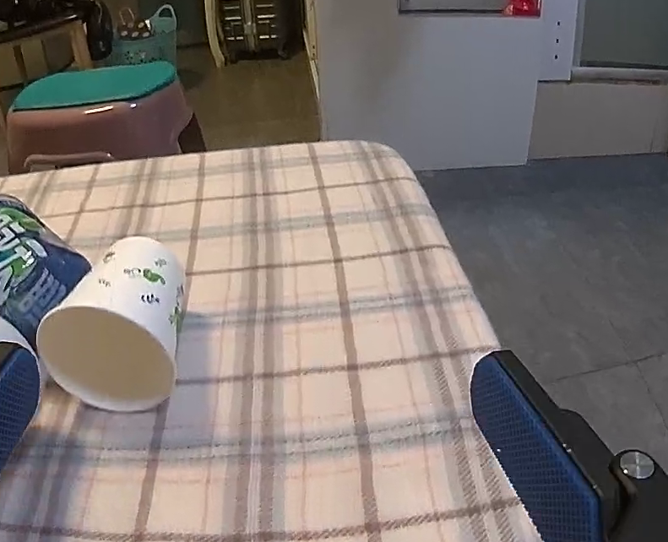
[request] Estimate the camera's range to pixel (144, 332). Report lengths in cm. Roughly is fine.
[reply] Roughly 23cm
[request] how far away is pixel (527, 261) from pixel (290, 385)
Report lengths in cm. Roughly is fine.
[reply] Roughly 100cm
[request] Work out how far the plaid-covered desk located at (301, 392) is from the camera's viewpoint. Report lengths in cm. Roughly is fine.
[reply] Roughly 27cm
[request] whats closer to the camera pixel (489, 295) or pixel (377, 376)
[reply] Pixel (377, 376)
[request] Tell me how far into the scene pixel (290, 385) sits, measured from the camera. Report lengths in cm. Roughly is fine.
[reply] Roughly 27cm
